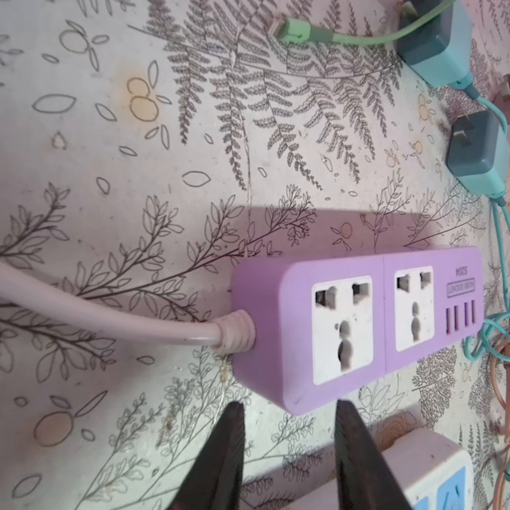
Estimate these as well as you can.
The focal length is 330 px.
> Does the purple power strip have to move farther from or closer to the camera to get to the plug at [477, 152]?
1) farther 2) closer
1
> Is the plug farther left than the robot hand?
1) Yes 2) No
2
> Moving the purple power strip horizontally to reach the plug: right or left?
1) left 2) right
2
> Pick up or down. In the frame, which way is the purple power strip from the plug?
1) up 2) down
2
